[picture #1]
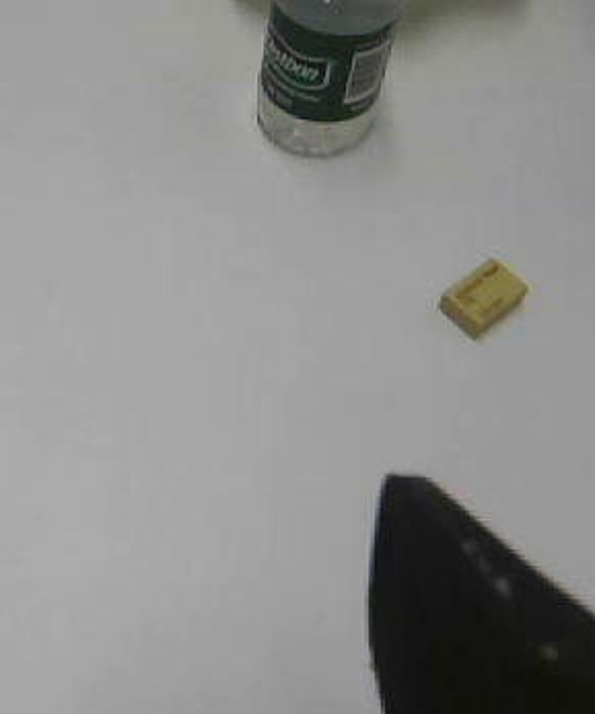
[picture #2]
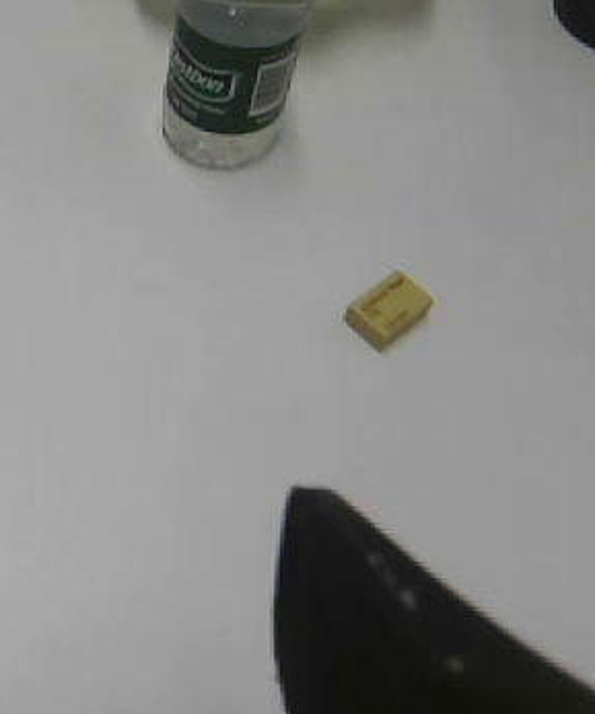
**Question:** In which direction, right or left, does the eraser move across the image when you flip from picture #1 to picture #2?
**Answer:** Left

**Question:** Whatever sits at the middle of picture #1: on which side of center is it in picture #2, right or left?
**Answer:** Left

